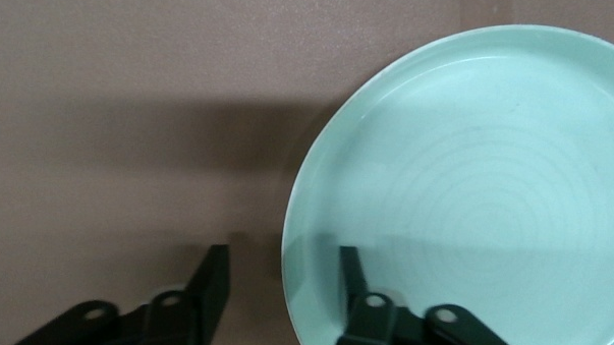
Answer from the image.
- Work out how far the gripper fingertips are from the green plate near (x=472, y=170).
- 9.1cm away.
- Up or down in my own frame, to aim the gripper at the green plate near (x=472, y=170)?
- Move up.
